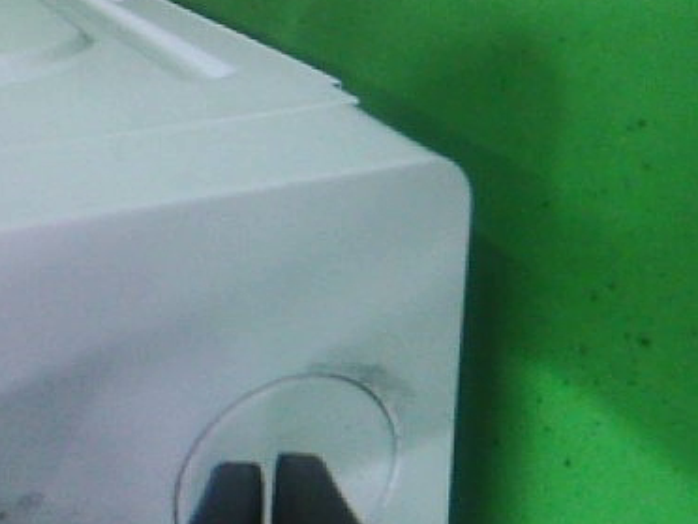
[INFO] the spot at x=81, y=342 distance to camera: 4.4 inches
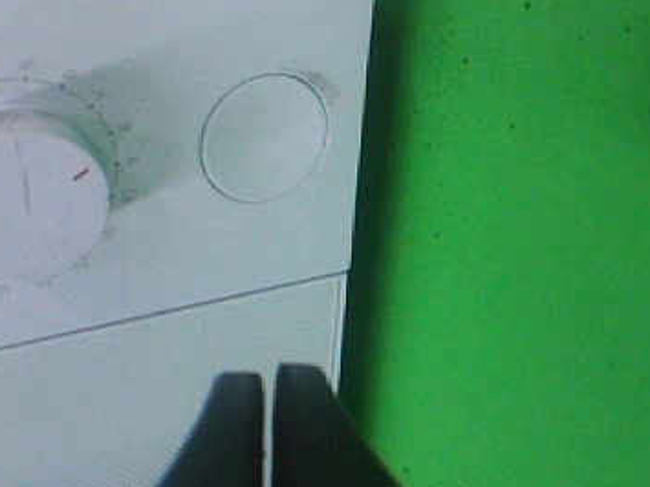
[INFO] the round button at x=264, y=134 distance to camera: 9.0 inches
